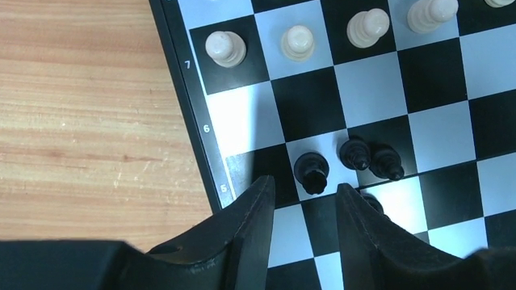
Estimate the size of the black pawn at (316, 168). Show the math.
Physical size ≈ 1.7 cm
Edge pixels: (301, 183), (325, 160)
Size in pixels = √((325 - 301)² + (183 - 160)²) = 33 px
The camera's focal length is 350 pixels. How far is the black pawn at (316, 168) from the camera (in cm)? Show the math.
Distance = focal length × physical size / size in pixels = 350 × 1.7 / 33 = 18.0 cm
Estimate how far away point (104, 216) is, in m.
0.194
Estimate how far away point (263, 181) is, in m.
0.142
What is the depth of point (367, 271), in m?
0.070
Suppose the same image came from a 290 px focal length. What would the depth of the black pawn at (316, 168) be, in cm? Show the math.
Distance = focal length × physical size / size in pixels = 290 × 1.7 / 33 = 14.9 cm
